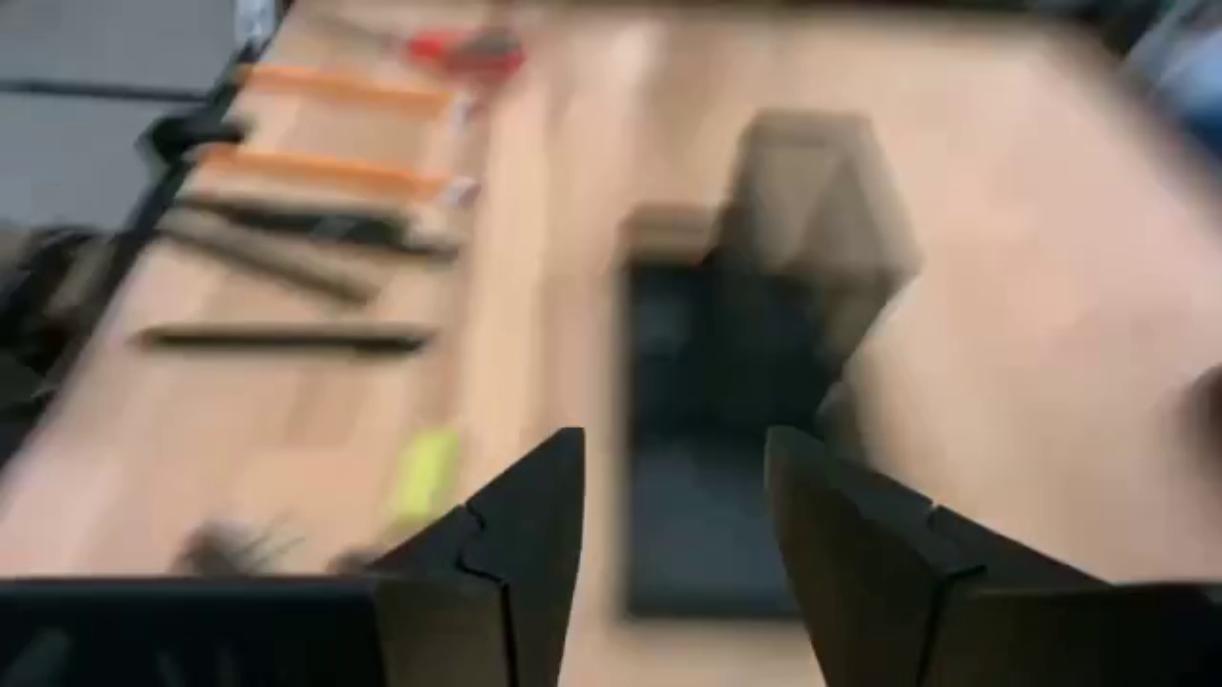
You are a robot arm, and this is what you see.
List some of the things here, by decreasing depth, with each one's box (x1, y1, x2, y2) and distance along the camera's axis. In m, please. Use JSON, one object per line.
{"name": "red tool", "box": [319, 13, 525, 82], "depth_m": 0.467}
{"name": "orange-handled tool", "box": [237, 65, 456, 116], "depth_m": 0.439}
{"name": "orange-handled tool", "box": [199, 143, 477, 202], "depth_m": 0.387}
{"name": "dark metal tool", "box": [176, 195, 458, 260], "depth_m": 0.361}
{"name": "dark metal tool", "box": [158, 225, 376, 307], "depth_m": 0.341}
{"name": "dark metal tool", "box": [137, 324, 430, 357], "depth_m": 0.309}
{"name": "yellow-green marker", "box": [391, 429, 458, 525], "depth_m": 0.275}

